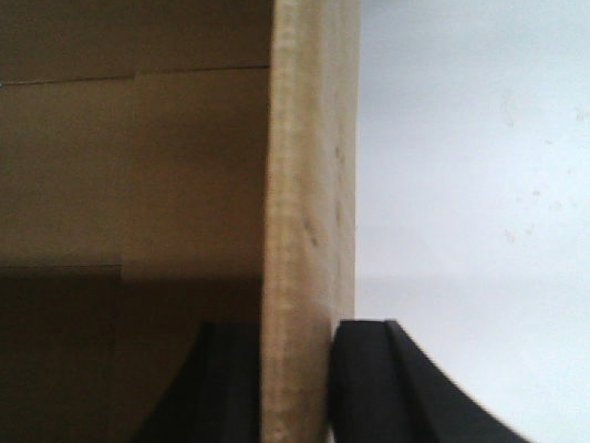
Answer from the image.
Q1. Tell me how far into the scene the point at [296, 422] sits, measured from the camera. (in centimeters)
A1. 8.5cm.

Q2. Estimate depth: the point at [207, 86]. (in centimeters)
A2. 37.2cm.

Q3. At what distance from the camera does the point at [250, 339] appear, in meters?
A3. 0.103m.

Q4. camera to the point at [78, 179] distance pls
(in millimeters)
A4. 373mm.

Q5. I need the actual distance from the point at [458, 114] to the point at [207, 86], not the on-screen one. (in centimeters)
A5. 26.7cm.

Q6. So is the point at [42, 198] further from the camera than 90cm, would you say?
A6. No.

